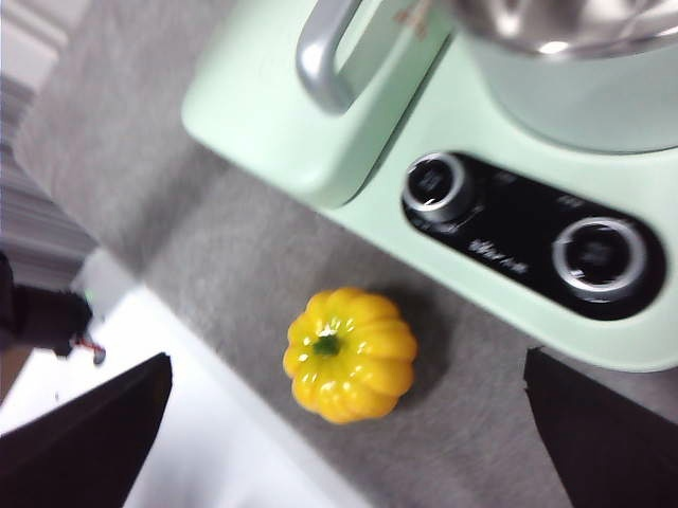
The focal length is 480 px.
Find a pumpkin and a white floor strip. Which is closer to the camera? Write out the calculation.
Pumpkin: pixel (350, 355), depth: about 27.0 cm
White floor strip: pixel (213, 424), depth: about 37.3 cm
Comparison: 27.0 < 37.3
Closer: pumpkin
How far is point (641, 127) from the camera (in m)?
0.20
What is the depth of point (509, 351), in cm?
27.8
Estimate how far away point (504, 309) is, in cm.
23.0
